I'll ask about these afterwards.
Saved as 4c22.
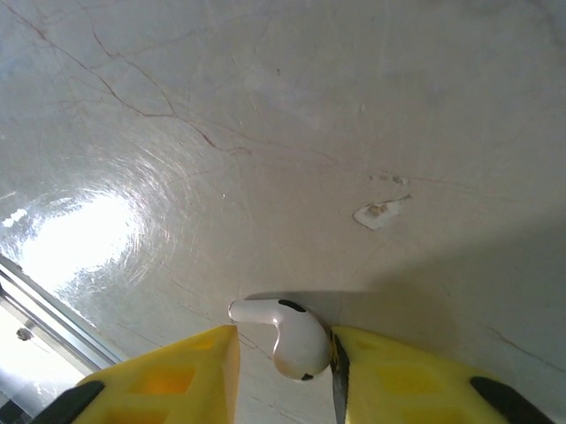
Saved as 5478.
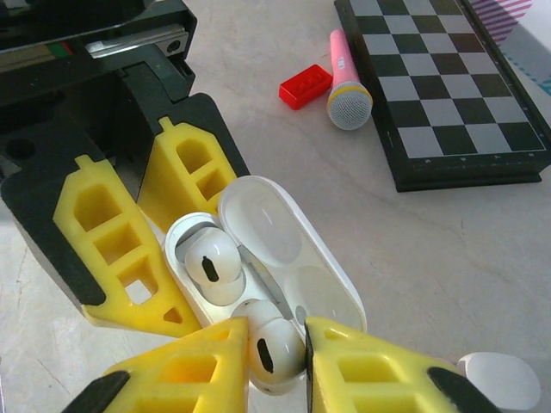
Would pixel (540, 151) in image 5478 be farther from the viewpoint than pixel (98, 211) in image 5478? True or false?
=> true
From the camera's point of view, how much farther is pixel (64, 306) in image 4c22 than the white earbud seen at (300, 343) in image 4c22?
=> approx. 0.102 metres
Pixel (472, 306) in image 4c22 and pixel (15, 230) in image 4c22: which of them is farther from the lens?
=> pixel (15, 230) in image 4c22
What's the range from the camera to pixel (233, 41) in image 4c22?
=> approx. 0.061 metres
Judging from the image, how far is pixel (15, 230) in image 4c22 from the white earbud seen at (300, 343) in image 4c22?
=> approx. 0.151 metres
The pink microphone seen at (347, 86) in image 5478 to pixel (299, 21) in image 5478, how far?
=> approx. 0.201 metres
